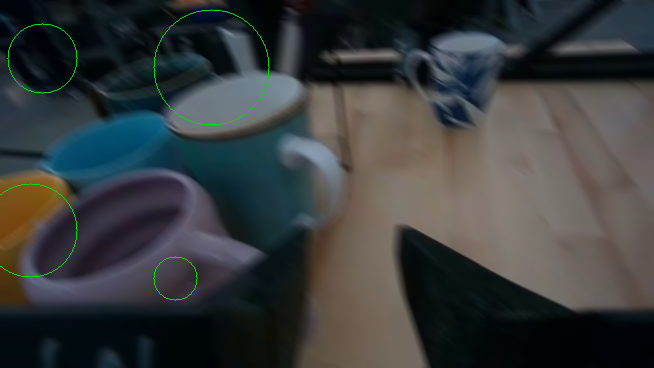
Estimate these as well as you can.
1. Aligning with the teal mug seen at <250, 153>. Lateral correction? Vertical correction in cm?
left by 5.5, then up by 0.9
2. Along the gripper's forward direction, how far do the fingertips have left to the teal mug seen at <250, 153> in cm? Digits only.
8.6
